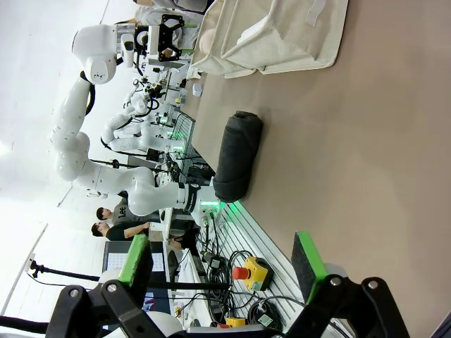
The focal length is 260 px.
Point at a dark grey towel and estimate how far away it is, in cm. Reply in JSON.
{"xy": [242, 135], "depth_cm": 53.7}
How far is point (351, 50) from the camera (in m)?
0.33
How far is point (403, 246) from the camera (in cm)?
22.1
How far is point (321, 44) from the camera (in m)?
0.36
